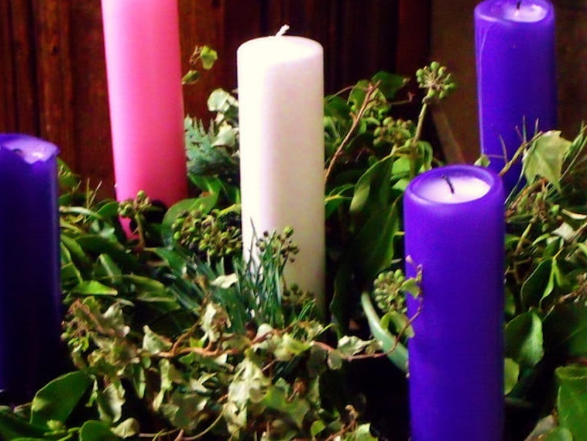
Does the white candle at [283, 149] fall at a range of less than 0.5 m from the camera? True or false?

false

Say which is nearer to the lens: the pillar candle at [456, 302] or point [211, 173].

the pillar candle at [456, 302]

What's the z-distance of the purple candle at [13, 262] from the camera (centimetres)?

105.4 cm

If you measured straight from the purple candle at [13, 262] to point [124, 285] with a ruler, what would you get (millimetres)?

146 mm

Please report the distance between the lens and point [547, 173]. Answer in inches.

46.5 in

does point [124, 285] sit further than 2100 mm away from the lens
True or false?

false

